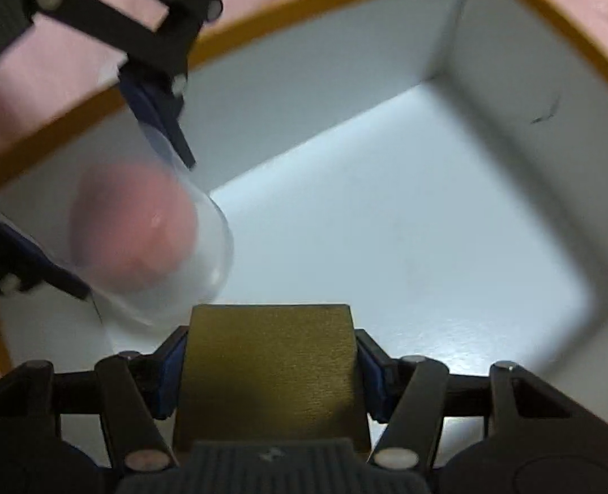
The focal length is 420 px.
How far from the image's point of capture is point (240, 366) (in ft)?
0.383

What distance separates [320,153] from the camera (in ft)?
0.854

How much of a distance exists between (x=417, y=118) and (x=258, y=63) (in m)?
0.129

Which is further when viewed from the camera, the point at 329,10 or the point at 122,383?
the point at 329,10

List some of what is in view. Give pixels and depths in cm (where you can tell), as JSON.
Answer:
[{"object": "clear case", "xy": [151, 234]}, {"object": "gold-brown cube box", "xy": [270, 377], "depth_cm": 11.5}, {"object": "orange box", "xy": [579, 43], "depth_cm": 16.4}]

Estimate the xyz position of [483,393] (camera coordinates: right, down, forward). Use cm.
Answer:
(4.1, 3.3, 8.7)

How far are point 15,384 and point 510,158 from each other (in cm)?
28.3

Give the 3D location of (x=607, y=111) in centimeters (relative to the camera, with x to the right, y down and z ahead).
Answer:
(16.0, -6.8, 17.2)

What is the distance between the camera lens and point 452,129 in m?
0.264

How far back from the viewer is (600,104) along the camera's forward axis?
17.3 cm

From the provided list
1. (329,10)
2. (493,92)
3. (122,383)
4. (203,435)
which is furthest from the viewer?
(493,92)

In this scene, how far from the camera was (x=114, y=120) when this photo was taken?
0.522ft

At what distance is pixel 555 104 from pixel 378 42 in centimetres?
10.9

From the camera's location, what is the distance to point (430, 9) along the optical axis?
0.698ft

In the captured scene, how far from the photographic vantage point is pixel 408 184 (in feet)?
0.826

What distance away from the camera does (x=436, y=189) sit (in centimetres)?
25.0

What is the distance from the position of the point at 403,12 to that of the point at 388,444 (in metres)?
0.218

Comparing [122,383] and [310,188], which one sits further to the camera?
[310,188]
